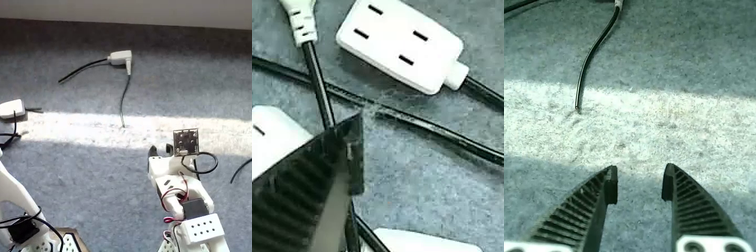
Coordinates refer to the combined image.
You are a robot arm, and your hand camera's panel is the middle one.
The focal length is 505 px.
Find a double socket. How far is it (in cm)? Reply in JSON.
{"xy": [401, 39], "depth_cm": 21.1}
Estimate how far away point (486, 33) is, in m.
0.229
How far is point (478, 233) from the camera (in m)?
0.222
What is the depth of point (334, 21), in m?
0.237
